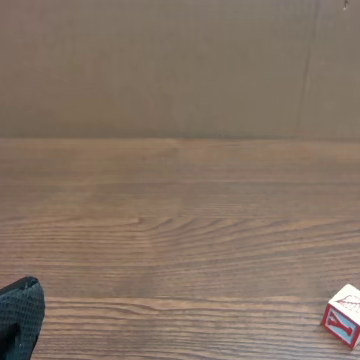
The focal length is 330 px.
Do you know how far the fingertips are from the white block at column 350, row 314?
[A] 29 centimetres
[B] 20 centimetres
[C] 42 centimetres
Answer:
B
